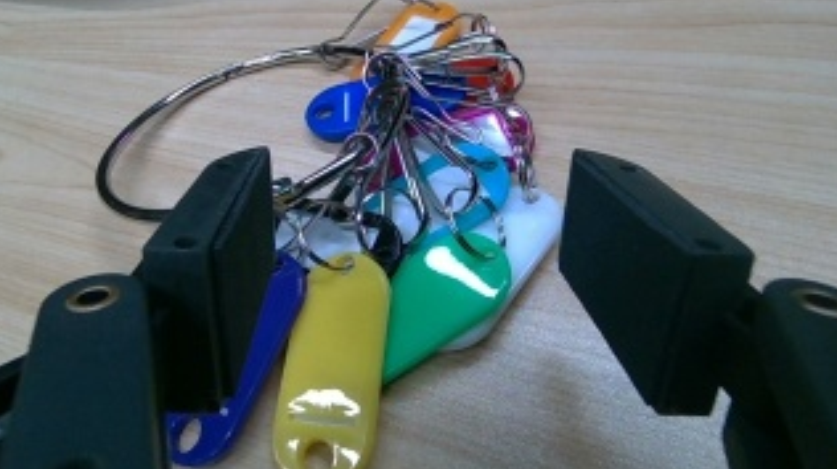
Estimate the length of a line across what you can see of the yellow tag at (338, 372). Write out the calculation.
True size ≈ 1.9 cm
Endpoints: (285, 367), (380, 377)
Size in the image = sqrt((380 - 285)^2 + (377 - 367)^2) = 96 px
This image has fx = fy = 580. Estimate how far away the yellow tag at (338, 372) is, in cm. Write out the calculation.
Distance from the camera = focal length * true size / size in the image = 580 * 1.9 / 96 = 11.5 cm
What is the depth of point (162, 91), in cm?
19.7
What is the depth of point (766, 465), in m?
0.06
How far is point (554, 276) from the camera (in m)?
0.13
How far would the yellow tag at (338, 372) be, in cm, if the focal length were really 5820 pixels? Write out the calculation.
Distance from the camera = focal length * true size / size in the image = 5820 * 1.9 / 96 = 115.2 cm
